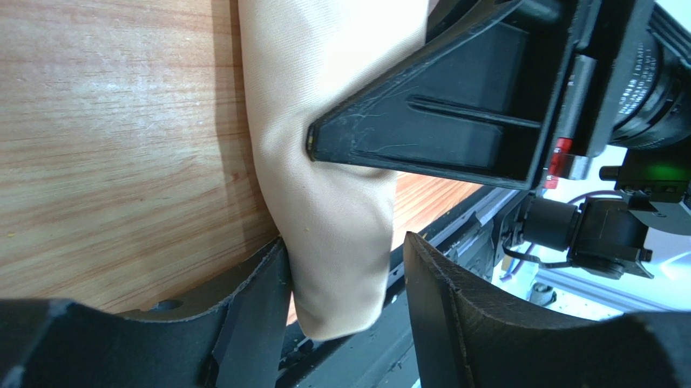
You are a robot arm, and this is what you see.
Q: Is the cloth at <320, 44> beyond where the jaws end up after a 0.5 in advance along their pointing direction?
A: Yep.
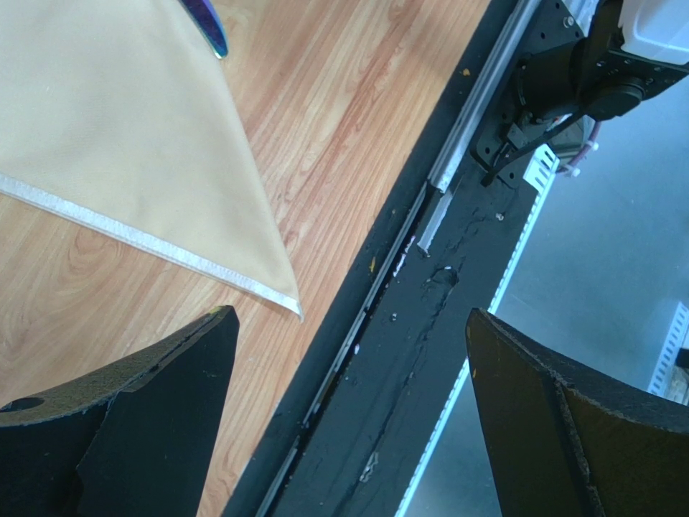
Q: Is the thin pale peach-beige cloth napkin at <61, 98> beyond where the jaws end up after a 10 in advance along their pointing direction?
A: Nope.
